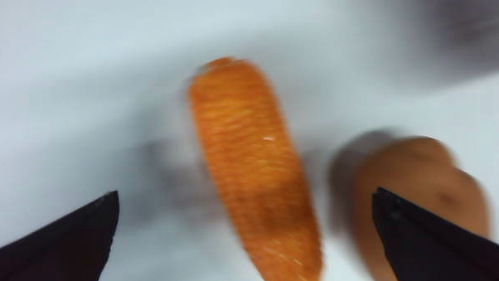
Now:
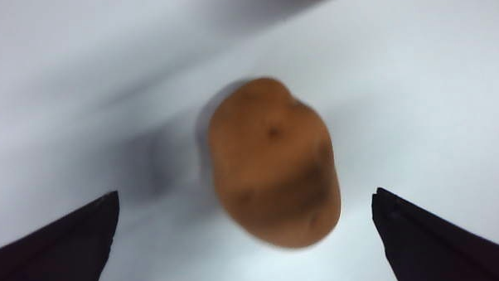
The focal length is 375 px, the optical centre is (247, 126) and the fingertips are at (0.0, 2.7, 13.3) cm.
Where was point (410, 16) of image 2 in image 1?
out of view
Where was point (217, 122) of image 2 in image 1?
[372, 172]
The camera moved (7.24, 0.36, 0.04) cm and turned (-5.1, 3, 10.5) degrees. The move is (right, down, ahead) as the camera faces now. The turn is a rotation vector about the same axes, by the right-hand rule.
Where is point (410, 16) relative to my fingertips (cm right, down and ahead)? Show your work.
Match in image 1: out of view, so can't triangulate
Depth ≈ 26.3 cm
Right of the camera = (x - centre x) × depth / focal length = (410 - 247) × 26.3 / 375 = 11.4 cm
Down from the camera = (y - centre y) × depth / focal length = (16 - 126) × 26.3 / 375 = -7.7 cm
From the fingertips = (right, down, depth) - fingertips = (11.4, -7.7, 26.3) - (0.0, 2.7, 13.3) = (11.4, -10.4, 13.0) cm
Between the fingers? no
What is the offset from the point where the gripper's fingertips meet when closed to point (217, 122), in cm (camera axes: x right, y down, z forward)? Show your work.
Match in image 1: (372, 172)
Lens distortion: small
Corrected for the turn = (372, 172) rotated by (5.1, -3, -10.5) degrees = (353, 117)
Disparity in x = 353 - 217 = 136 px
Pixels from centre = 353 - 247 = 106 px
Depth = (focal length × move right - pixels from centre × move ahead) / disparity = (375 × 7.24 - 106 × 0.04) / 136 = (2715 - 4.24) / 136 = 2710.76 / 136 = 19.9 cm
Right of the camera = (x - centre x) × depth / focal length = (217 - 247) × 19.9 / 375 = -1.6 cm
Down from the camera = (y - centre y) × depth / focal length = (122 - 126) × 19.9 / 375 = -0.2 cm
From the fingertips = (right, down, depth) - fingertips = (-1.6, -0.2, 19.9) - (0.0, 2.7, 13.3) = (-1.6, -2.9, 6.6) cm
Between the fingers? no
